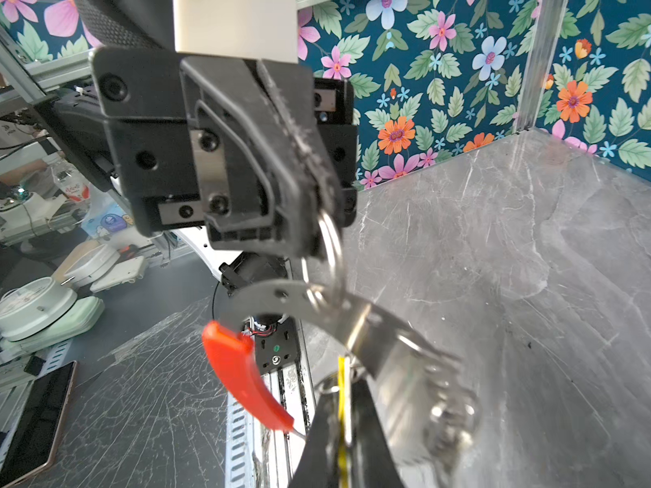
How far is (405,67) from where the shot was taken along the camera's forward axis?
60.8cm

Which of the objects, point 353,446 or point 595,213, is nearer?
point 353,446

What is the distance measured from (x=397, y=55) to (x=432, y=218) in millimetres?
350

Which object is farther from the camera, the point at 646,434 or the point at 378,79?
the point at 378,79

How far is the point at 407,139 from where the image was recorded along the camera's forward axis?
71.7 cm

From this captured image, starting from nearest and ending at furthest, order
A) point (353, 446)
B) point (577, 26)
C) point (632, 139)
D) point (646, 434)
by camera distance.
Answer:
point (353, 446), point (646, 434), point (632, 139), point (577, 26)

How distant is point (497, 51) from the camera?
0.623m

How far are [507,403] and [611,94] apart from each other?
2.091 feet

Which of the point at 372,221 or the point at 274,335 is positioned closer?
the point at 274,335

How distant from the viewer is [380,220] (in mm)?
611

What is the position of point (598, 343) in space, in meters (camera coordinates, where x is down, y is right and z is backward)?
(0.124, 0.363, -0.344)

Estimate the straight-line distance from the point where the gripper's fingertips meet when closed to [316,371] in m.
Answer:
0.357

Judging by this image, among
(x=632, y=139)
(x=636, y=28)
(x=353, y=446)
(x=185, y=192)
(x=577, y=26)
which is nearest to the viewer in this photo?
(x=353, y=446)

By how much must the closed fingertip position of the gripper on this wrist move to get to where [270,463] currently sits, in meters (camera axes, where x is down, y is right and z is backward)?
(0.212, -0.073, -0.265)

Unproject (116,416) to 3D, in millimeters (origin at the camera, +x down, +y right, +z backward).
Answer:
(252, -324, -461)

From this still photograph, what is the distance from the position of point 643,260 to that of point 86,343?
3.269 feet

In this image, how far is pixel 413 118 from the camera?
2.252ft

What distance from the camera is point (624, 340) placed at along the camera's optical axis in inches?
13.31

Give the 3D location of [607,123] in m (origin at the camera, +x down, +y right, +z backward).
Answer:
(-0.248, 0.614, -0.548)

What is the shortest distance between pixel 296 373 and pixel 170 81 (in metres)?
0.413

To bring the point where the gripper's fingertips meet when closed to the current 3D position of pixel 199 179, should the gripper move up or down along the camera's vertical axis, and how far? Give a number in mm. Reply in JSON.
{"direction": "up", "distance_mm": 70}

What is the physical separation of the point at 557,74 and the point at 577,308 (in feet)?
1.876

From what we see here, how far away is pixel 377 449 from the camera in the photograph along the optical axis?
0.062m

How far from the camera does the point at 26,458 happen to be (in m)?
0.448

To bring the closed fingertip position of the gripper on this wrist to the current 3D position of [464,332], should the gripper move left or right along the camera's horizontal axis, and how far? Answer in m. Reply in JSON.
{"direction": "right", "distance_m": 0.203}

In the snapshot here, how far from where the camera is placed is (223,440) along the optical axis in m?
0.394

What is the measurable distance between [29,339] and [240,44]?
2.432 feet
